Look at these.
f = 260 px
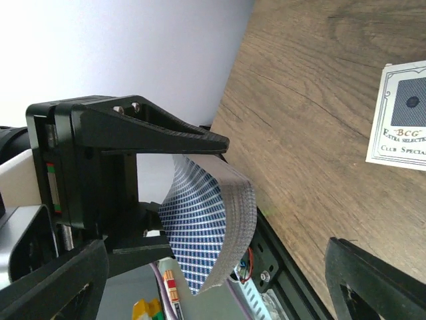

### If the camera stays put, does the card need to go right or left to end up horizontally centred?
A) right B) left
B

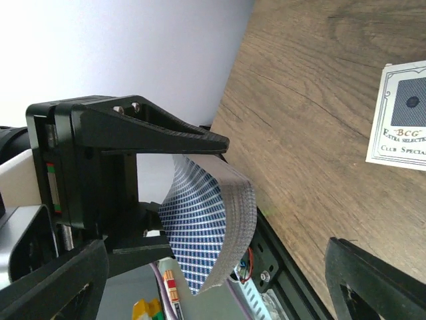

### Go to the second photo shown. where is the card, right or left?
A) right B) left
A

